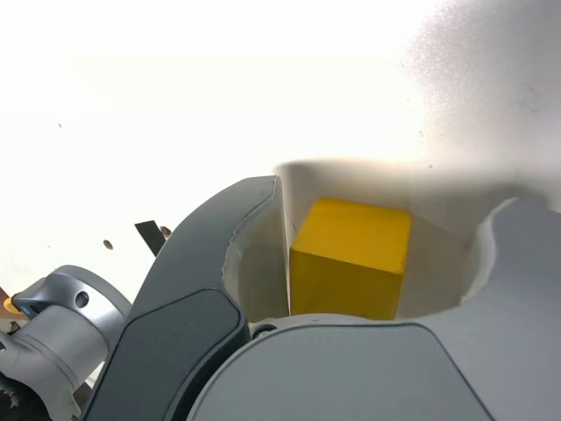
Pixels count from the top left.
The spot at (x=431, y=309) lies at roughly 0.16 m from the camera.
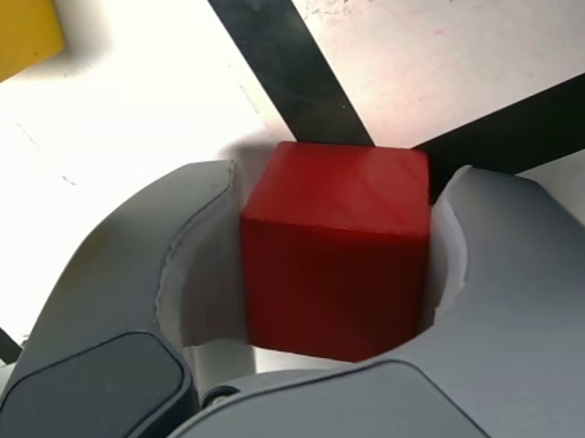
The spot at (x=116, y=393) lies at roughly 0.07 m from the camera.
